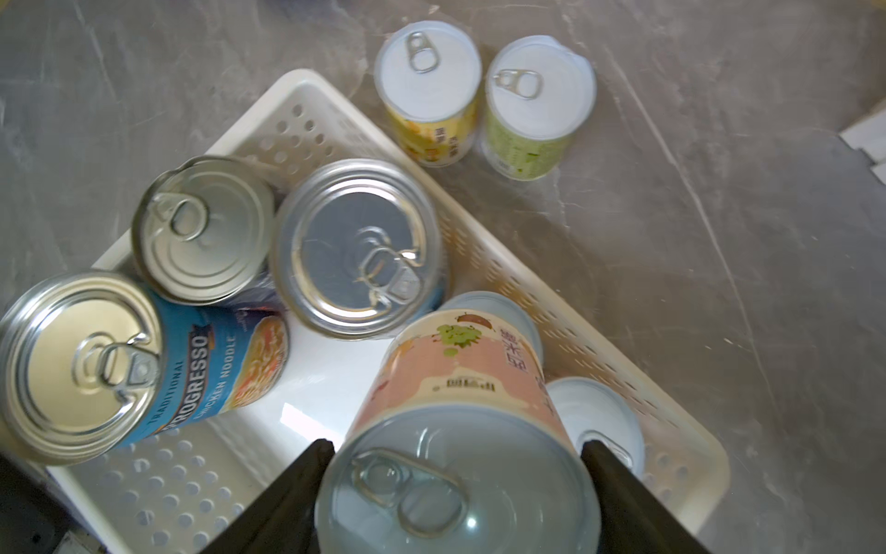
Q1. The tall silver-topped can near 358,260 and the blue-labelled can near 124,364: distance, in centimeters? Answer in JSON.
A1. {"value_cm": 12.5}

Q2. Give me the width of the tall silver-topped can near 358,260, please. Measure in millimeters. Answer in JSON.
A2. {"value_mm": 87}

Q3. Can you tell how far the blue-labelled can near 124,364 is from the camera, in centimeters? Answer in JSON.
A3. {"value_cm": 15.4}

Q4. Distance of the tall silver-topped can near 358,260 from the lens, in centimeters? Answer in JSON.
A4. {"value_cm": 15.7}

